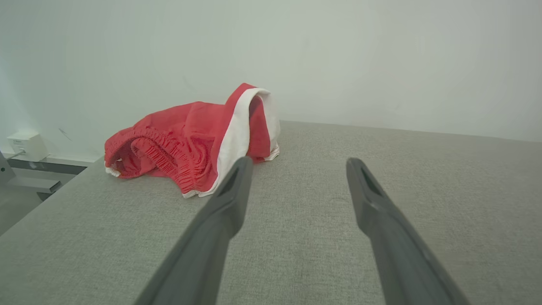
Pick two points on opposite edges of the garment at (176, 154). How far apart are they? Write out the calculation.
Actual size ≈ 22.2 cm
Edges: (114, 175), (278, 121)
Size in the image = √((278 − 114)² + (175 − 121)²) = 173 px
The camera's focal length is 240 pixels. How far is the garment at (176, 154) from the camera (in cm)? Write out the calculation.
Distance from the camera = focal length × actual size ÷ size in the image = 240 × 22.2 ÷ 173 = 30.8 cm
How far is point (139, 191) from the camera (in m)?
0.289
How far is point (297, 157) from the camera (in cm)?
35.0
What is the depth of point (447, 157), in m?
0.368
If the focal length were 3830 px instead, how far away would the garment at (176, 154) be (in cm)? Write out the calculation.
Distance from the camera = focal length × actual size ÷ size in the image = 3830 × 22.2 ÷ 173 = 491.5 cm
